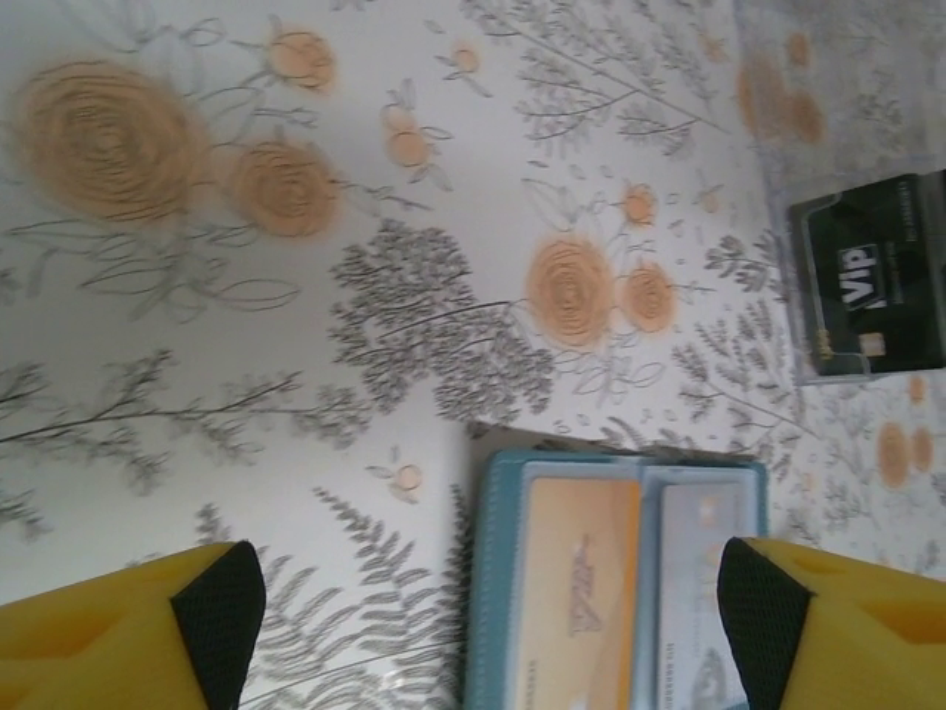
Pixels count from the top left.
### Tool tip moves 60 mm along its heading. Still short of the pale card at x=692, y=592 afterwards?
Yes.

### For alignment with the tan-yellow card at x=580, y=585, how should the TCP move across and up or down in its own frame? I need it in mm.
Right: 32 mm, down: 80 mm.

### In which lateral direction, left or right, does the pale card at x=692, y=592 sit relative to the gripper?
Right.

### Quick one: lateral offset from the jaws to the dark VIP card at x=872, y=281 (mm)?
Right: 185 mm.

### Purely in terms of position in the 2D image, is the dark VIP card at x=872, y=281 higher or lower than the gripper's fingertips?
Higher.

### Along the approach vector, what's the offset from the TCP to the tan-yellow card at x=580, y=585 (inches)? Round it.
3 in.

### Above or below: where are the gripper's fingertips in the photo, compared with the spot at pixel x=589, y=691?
Above.

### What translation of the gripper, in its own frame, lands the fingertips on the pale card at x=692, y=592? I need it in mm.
Right: 80 mm, down: 106 mm, forward: 89 mm.

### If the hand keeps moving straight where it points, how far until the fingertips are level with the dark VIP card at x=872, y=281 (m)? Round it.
0.19 m.

